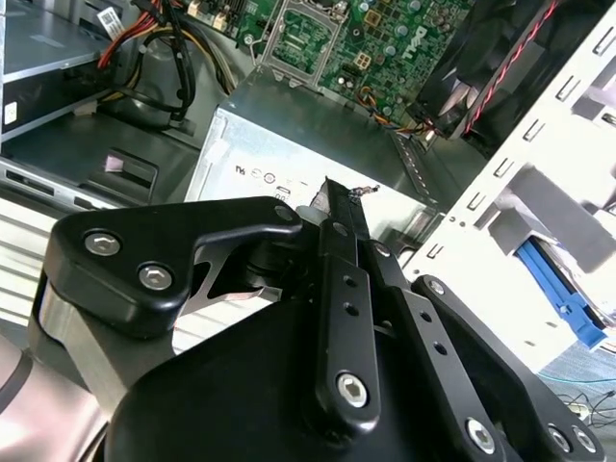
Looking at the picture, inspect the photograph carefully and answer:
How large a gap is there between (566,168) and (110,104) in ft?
1.42

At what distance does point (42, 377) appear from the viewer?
1.292 feet

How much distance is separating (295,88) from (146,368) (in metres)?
0.28

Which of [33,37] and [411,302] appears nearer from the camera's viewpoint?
[411,302]

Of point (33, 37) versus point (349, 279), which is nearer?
point (349, 279)

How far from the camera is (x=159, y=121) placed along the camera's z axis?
353 mm

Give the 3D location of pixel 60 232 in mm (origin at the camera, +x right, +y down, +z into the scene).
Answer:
(-47, 1, 72)

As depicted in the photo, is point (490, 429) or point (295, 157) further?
point (295, 157)

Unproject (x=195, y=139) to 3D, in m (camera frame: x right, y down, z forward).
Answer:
(-0.106, -0.086, 0.364)

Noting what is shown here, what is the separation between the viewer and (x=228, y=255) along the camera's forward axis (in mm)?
99

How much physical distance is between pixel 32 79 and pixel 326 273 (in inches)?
9.36

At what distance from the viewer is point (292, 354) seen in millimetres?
75

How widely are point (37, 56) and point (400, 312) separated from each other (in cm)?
27.2

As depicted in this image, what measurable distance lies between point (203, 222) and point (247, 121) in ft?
0.40

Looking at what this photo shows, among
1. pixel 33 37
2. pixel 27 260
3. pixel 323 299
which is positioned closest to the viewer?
pixel 323 299

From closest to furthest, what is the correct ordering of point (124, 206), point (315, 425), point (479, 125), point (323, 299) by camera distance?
point (315, 425) < point (323, 299) < point (479, 125) < point (124, 206)

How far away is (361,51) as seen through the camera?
0.31m

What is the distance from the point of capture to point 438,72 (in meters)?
0.26

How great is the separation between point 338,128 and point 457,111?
82 millimetres

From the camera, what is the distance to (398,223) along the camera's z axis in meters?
0.23

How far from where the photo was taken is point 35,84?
22.9 cm

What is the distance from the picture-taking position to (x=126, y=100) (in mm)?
340

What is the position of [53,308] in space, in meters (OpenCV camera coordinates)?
(-0.051, 0.016, 0.076)
